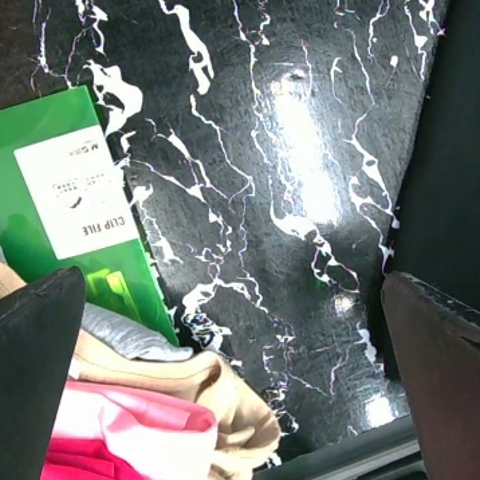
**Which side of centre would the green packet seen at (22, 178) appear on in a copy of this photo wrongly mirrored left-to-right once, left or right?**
right

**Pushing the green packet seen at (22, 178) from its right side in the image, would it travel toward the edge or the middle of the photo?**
the edge

